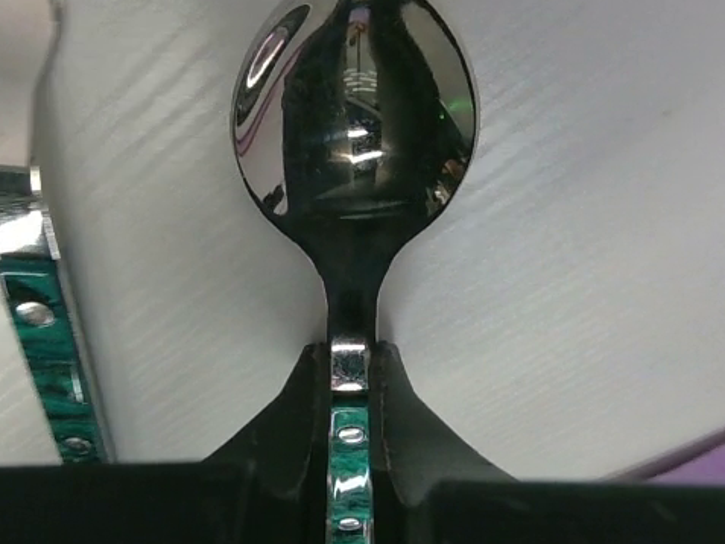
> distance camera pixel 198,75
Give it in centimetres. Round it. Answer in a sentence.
I'd say 10cm.
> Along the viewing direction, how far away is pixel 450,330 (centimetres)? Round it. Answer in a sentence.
It's 15cm away.
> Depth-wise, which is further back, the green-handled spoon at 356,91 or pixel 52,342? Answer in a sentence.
I'd go with pixel 52,342.
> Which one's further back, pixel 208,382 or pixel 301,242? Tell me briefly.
pixel 208,382
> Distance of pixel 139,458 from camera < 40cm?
yes
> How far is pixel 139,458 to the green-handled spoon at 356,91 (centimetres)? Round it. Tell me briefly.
13cm
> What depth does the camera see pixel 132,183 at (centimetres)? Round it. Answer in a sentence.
The camera is 12cm from pixel 132,183.
